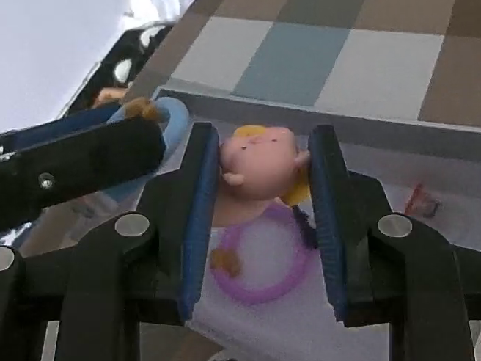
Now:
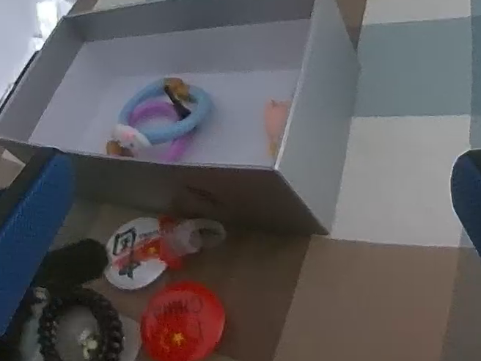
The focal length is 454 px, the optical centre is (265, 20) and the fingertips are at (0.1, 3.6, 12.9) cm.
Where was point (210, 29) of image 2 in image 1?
[376, 150]
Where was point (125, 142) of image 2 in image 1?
[234, 255]
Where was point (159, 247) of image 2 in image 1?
out of view
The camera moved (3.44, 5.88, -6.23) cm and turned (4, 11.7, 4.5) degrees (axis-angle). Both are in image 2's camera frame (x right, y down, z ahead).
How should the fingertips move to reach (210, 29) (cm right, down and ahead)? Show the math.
Match in image 1: (376, 150)
Lens distortion: small
Corrected for the turn = (376, 150) rotated by (-4, -11.7, -4.5) degrees = (293, 175)
Parallax in y = 175 − 29 = 146 px
Pixels from centre = 175 − 20 = 155 px
Depth = (focal length × move down − pixels from centre × move ahead) ÷ parallax = (454 × 5.88 − 155 × (-6.23)) ÷ 146 = (2669.52 − (-965.65)) ÷ 146 = 3635.17 ÷ 146 = 24.9 cm
Right of the camera = (x − centre x) × depth ÷ focal length = (210 − 265) × 24.9 ÷ 454 = -3.0 cm
Down from the camera = (y − centre y) × depth ÷ focal length = (29 − 20) × 24.9 ÷ 454 = 0.5 cm
From the fingertips = (right, down, depth) − fingertips = (-3.0, 0.5, 24.9) − (0.1, 3.6, 12.9) = (-3.1, -3.1, 12.0) cm
Would the fingertips close on that exact spot? no
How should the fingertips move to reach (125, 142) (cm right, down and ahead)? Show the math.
Match in image 1: (234, 255)
Lens distortion: too large to triangulate
Depth by eye ≈ 23.3 cm
Right of the camera ≈ -7.6 cm
Down from the camera ≈ 6.7 cm
From the fingertips = (right, down, depth) − fingertips = (-7.6, 6.7, 23.3) − (0.1, 3.6, 12.9) = (-7.7, 3.1, 10.4) cm
Would the fingertips close on that exact spot? no
